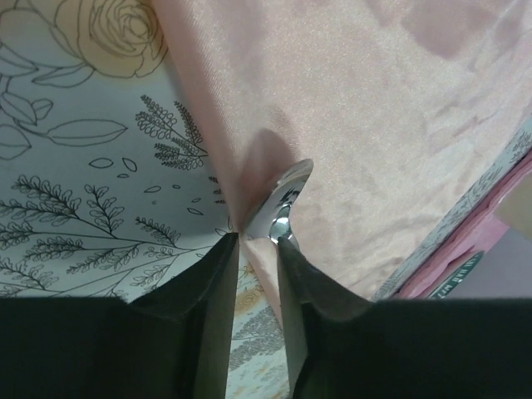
how far till the fingertips are even with the pink cloth at <403, 95>
Measure in centimetres. Round it. Answer: 7 cm
To get my fingers lined up with the pink cloth at <403, 95>, which way and how far do I move sideways (centimetres)? Round it. Answer: right 8 cm
